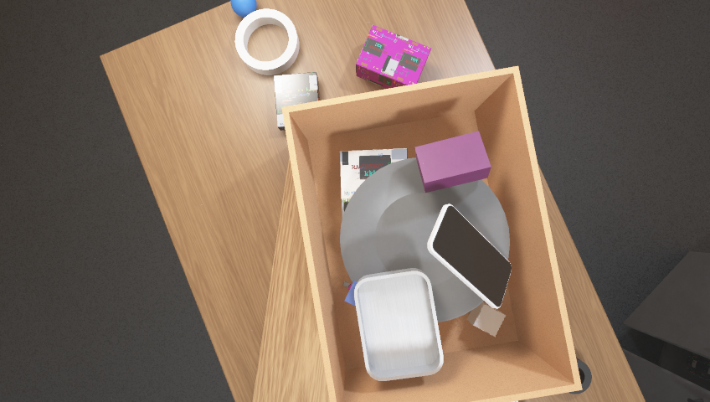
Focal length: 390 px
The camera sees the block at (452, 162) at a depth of 48.9 cm.
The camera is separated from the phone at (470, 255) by 47.6 cm.
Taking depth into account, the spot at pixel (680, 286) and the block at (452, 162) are 144.8 cm apart.
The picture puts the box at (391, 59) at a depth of 60.8 cm.
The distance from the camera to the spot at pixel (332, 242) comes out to 64.2 cm.
